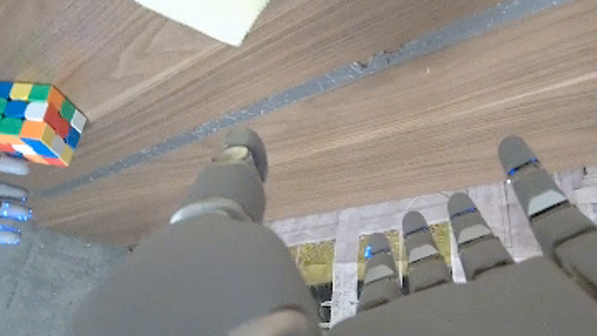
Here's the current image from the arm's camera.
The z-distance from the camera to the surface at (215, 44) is thirty-three centimetres.
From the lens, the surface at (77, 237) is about ninety-four centimetres away.
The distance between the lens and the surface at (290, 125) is forty-two centimetres.
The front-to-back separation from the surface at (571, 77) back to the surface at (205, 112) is thirteen centimetres.
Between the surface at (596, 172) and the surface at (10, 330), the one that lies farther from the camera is the surface at (10, 330).
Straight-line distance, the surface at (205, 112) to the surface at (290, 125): nine centimetres.
